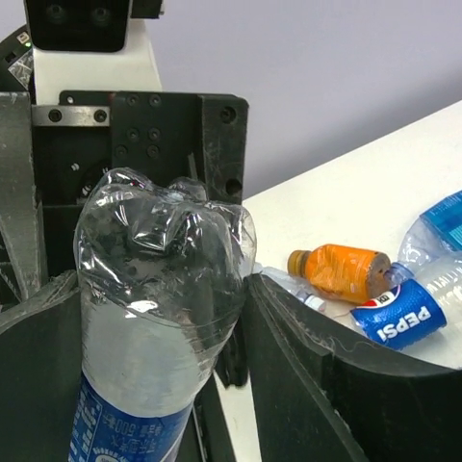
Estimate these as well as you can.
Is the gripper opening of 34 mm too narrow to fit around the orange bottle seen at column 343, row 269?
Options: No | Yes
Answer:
Yes
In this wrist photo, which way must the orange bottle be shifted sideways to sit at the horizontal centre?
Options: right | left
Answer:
left
